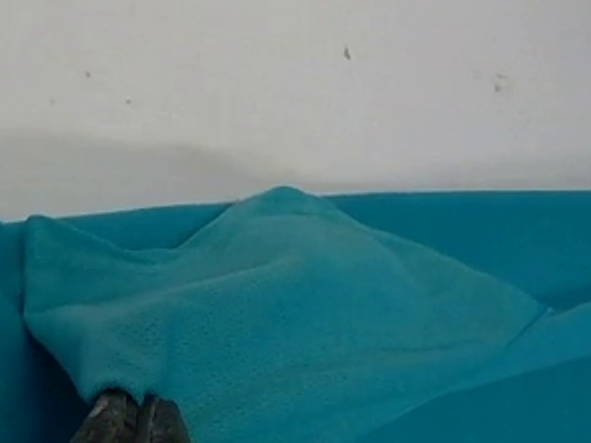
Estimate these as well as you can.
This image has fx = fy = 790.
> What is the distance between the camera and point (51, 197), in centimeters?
23.9
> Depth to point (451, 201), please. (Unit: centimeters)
32.6
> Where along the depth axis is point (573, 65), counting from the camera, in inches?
15.7
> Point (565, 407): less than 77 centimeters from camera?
Yes.
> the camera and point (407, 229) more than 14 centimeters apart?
Yes.
